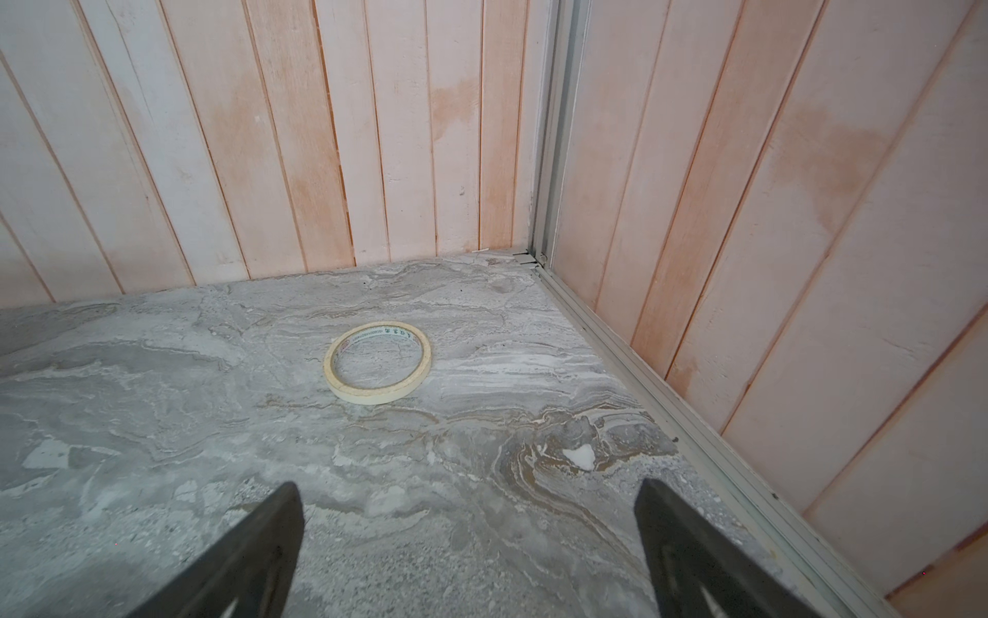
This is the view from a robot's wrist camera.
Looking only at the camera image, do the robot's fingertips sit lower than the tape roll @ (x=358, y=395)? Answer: Yes.
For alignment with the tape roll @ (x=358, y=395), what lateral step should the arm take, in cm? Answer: 9.4 centimeters to the left.
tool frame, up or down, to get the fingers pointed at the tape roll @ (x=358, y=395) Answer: Down.
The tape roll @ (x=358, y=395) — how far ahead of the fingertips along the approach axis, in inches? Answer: 6.0 inches.
